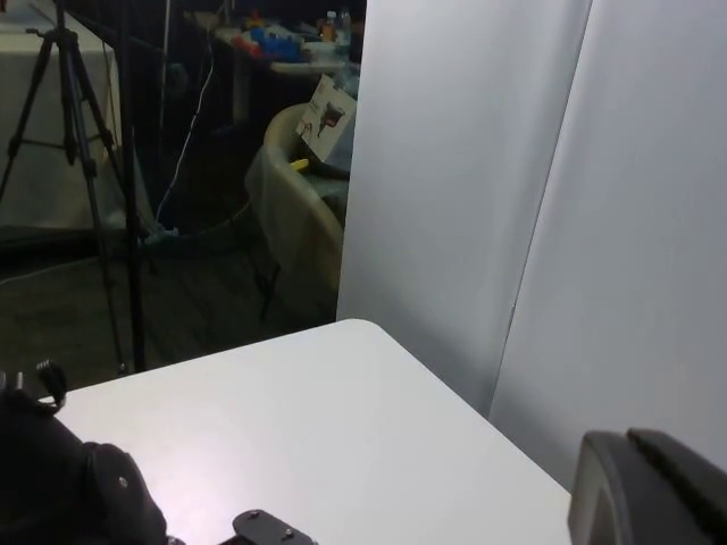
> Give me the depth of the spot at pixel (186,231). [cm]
I'd estimate 301.7 cm.
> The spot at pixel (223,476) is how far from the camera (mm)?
734 mm.
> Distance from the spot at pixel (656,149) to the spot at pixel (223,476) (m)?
My estimate is 0.547 m.
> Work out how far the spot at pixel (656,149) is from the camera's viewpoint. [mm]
The camera is 675 mm from the spot at pixel (656,149).
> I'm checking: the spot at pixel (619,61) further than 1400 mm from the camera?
No.
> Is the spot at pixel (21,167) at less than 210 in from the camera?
Yes.
